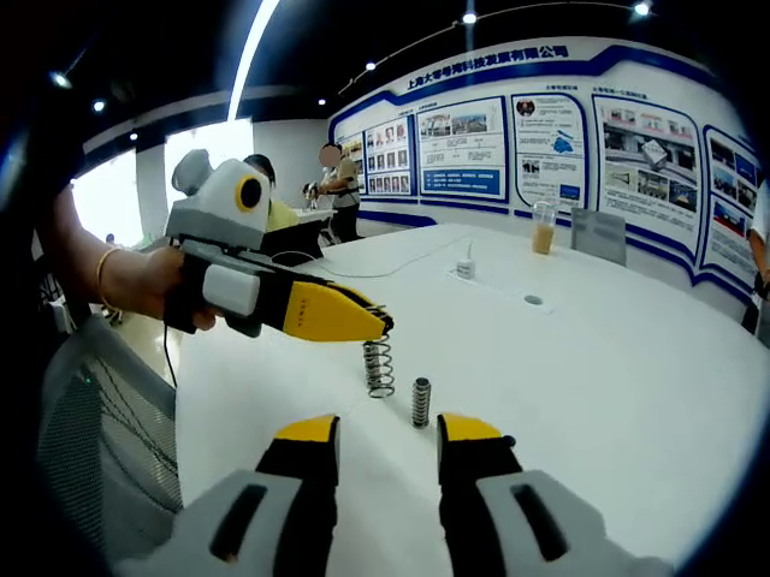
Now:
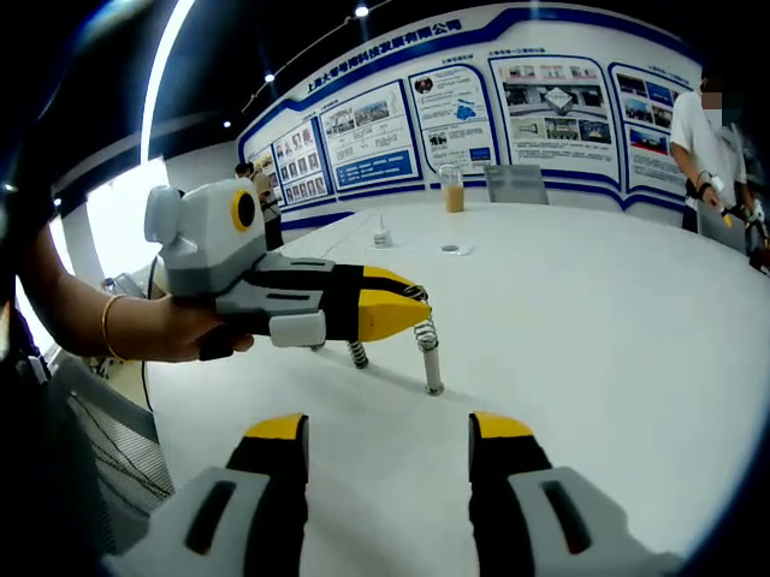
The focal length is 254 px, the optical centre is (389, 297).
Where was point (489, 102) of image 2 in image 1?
[587, 140]
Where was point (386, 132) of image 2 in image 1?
[481, 147]
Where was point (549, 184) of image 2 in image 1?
[629, 240]
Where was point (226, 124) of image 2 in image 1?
[321, 102]
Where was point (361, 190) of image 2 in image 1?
[445, 199]
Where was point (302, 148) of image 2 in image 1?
[394, 143]
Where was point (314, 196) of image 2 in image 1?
[397, 193]
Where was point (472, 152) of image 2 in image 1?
[562, 188]
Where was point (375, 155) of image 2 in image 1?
[466, 168]
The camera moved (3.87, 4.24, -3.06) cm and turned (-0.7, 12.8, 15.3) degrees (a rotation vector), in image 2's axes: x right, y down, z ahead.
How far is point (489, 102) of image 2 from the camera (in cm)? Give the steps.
Match in image 1: (587, 140)
Lens distortion: too large to triangulate
Depth ≈ 146.6 cm
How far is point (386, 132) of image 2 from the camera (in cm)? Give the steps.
Match in image 1: (481, 147)
Lens distortion: too large to triangulate
Depth ≈ 212.2 cm
